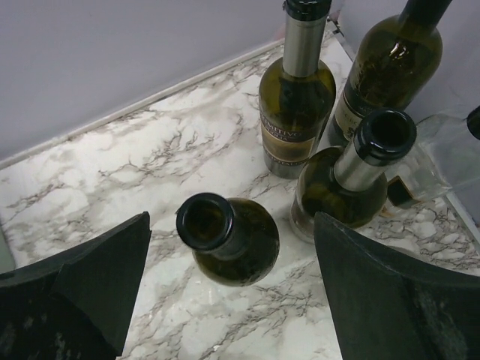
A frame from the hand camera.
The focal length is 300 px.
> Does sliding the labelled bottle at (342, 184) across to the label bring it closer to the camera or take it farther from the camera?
farther
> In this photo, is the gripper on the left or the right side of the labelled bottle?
left
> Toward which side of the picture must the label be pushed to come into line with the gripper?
left
